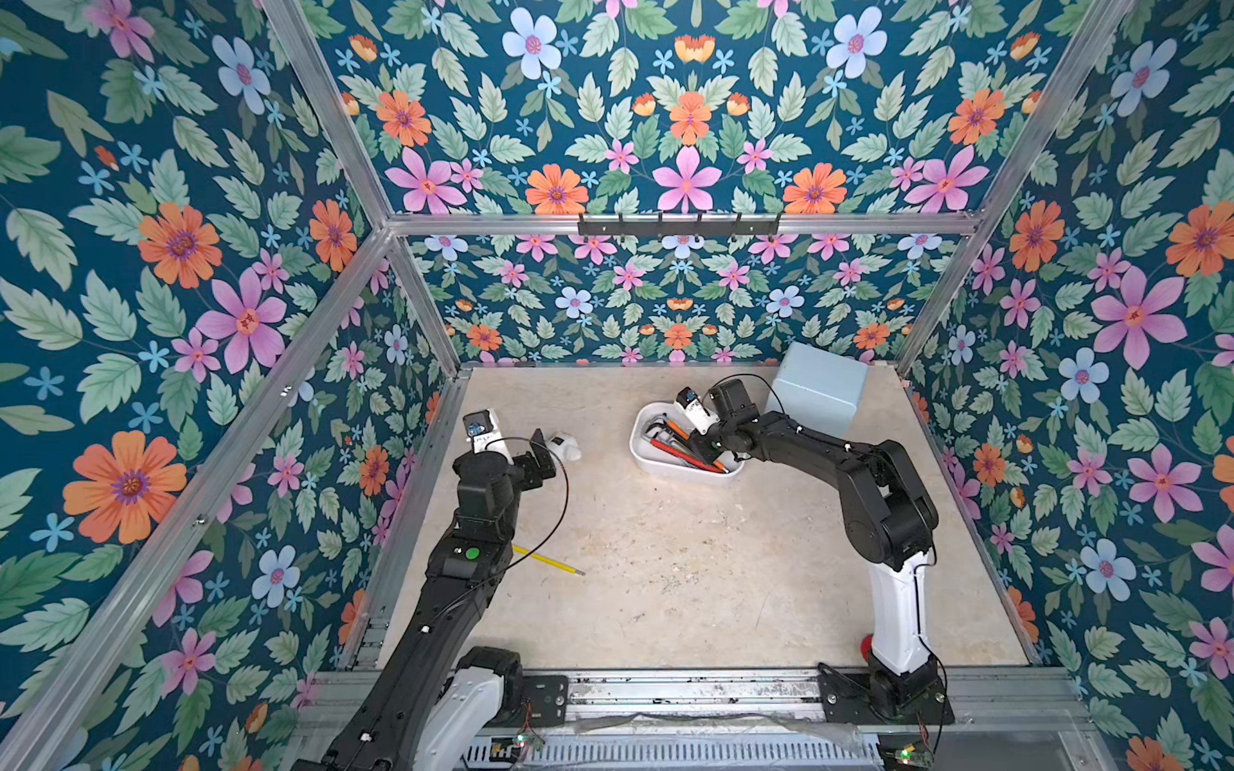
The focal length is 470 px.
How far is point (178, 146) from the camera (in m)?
0.564
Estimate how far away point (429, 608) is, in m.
0.503
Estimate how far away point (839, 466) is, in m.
0.592
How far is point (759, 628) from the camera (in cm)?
83.2
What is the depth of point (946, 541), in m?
0.931
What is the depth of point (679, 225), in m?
0.949
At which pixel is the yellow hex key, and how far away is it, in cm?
(520, 550), 91.3 cm
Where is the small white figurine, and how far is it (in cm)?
(564, 444), 102.8 cm
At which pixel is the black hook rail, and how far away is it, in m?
(632, 224), 0.934 m
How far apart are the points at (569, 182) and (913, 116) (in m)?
0.618
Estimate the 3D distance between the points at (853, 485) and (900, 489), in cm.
9.1
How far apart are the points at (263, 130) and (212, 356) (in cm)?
34.3
